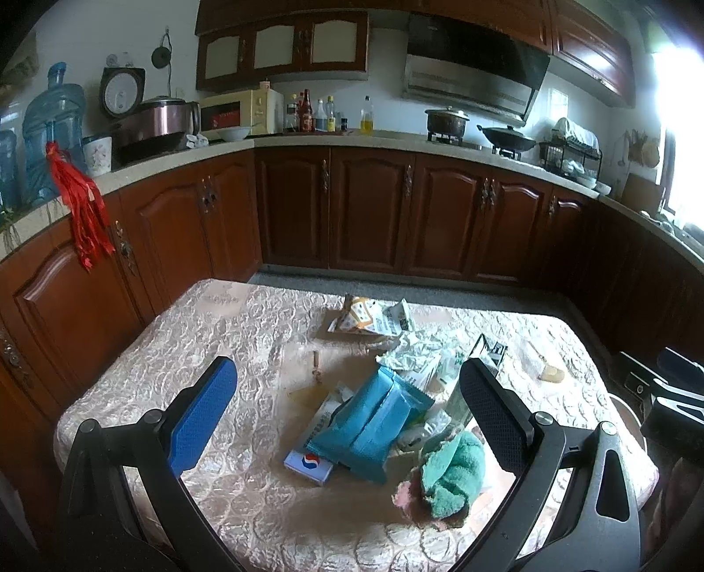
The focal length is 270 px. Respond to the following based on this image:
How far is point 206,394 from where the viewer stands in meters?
0.08

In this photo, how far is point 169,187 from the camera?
0.66 m

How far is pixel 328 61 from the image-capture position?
3.668 ft

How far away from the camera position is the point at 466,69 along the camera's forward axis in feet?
3.87

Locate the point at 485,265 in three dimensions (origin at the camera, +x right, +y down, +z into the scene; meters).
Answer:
(0.783, -0.138, 1.416)

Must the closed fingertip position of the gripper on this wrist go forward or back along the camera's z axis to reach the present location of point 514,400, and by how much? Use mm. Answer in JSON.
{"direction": "back", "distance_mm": 55}

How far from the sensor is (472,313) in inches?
19.15

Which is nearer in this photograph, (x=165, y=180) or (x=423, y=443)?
(x=423, y=443)

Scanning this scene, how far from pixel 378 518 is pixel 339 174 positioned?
1291 mm

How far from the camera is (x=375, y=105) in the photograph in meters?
1.44

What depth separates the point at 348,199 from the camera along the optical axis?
1.29 m

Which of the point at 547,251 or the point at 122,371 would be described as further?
the point at 547,251

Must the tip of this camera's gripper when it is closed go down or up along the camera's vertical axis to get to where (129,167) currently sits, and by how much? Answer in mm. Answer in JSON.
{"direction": "up", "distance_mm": 341}

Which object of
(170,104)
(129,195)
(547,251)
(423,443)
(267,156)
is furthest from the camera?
(547,251)

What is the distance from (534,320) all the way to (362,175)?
3.339ft

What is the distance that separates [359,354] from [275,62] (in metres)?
1.65

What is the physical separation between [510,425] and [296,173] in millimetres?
1353

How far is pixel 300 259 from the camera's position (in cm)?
149.1

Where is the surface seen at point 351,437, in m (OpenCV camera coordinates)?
(0.002, 0.140, 0.231)

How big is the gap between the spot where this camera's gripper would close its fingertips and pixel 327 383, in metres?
0.23

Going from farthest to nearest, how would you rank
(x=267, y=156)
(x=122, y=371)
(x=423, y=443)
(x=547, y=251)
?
(x=547, y=251) > (x=267, y=156) > (x=122, y=371) > (x=423, y=443)

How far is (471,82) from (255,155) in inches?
55.99

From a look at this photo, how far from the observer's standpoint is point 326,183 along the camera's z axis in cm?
125.3

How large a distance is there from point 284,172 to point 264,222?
0.974 feet

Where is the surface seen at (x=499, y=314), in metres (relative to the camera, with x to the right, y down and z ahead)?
(0.300, 0.049, 0.483)

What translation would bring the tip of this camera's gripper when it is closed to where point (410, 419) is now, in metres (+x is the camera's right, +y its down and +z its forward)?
(0.062, 0.094, 0.114)

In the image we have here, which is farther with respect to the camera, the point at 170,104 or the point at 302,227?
the point at 302,227
